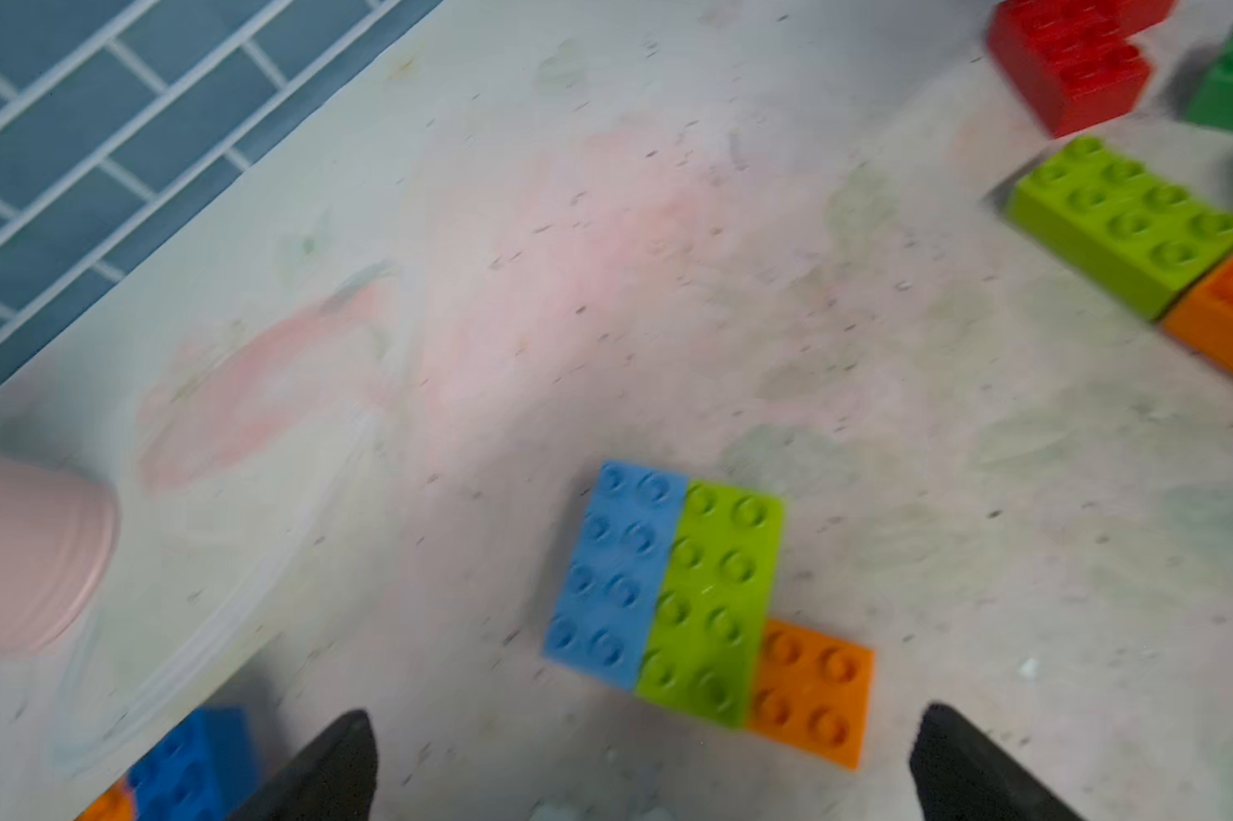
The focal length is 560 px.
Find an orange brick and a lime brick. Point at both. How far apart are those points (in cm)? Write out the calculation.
Orange brick: at (814, 672), depth ≈ 15.9 cm
Lime brick: at (704, 644), depth ≈ 15.9 cm
Offset across the image ≈ 3.3 cm
Depth offset = 15.9 − 15.9 = 0.0 cm
Total distance = √(offset across the image² + depth offset²) = √(3.3² + 0.0²) = 3.3 cm
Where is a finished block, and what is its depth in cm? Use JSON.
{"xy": [1112, 218], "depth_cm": 19.4}
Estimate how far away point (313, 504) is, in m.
0.27
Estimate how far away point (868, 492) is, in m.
0.20
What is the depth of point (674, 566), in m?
0.17
